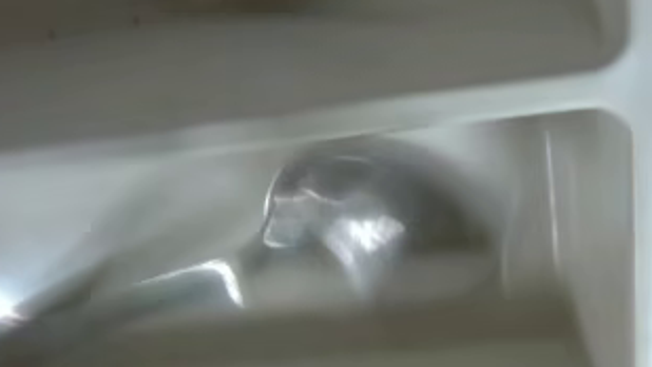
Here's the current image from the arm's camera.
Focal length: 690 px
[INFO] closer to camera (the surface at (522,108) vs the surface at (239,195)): the surface at (522,108)
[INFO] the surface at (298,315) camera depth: 0.20 meters
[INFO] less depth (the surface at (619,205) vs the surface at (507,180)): the surface at (619,205)
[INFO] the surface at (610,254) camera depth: 0.14 meters
